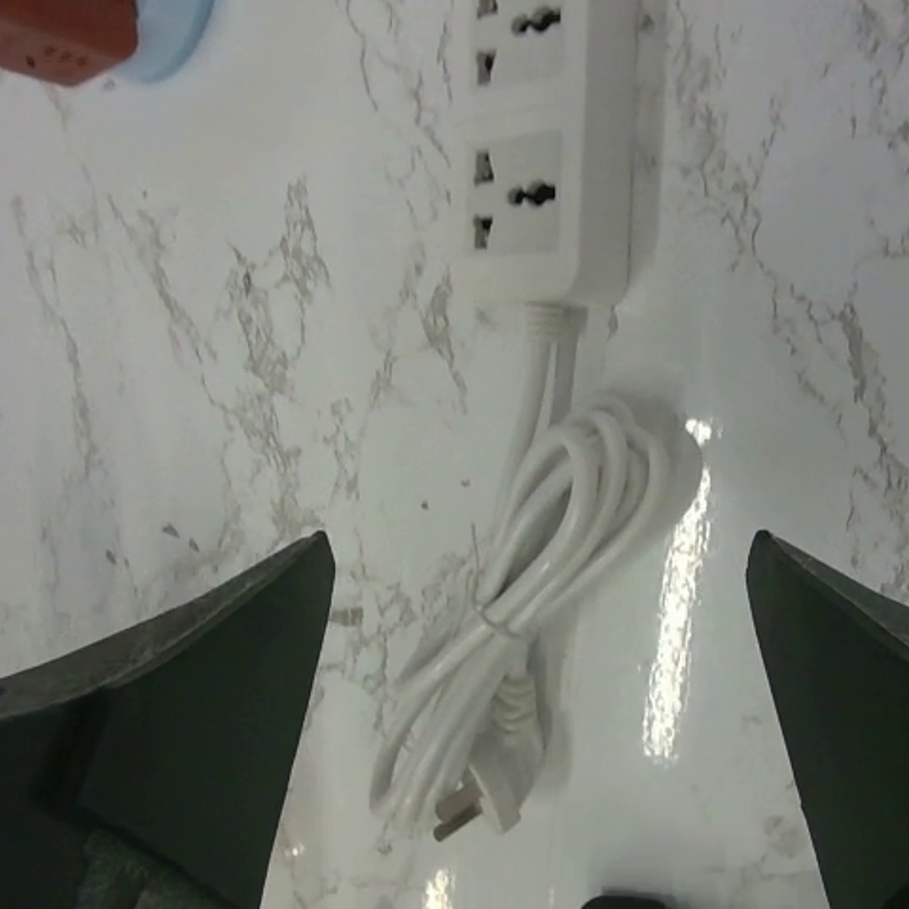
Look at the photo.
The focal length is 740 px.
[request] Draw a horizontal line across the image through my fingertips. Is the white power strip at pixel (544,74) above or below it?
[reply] above
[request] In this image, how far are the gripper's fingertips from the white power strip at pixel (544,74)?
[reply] 147 mm
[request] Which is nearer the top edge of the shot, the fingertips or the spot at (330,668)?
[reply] the fingertips
